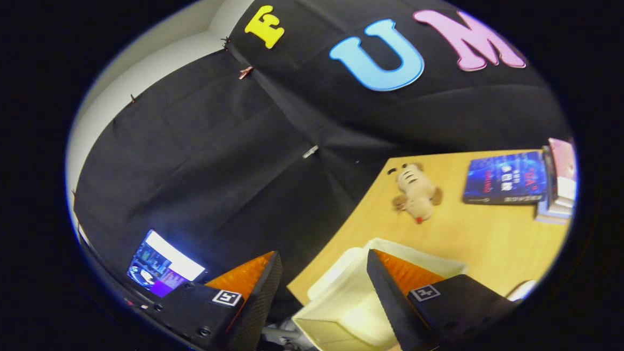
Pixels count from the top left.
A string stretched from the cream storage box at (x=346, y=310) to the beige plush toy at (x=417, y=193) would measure 41.3cm.
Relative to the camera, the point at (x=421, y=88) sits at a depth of 45.9cm.
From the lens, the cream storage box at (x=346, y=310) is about 28.3cm away.
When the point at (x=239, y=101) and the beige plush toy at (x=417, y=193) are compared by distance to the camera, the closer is the beige plush toy at (x=417, y=193).
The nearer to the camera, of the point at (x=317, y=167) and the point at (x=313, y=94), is the point at (x=313, y=94).
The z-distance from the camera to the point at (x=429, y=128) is 56.0cm.
